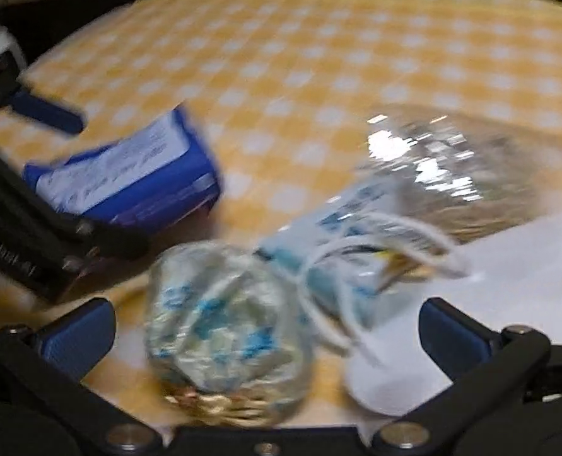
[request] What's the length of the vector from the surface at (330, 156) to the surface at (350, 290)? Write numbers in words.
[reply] Eleven centimetres.
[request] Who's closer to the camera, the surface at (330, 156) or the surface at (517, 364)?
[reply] The surface at (517, 364).
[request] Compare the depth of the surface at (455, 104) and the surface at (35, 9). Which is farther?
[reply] The surface at (35, 9).
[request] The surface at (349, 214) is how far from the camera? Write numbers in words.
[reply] Twenty-six centimetres.
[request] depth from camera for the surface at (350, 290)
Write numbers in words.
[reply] Twenty-two centimetres.
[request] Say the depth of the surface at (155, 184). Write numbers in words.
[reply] Twenty-three centimetres.
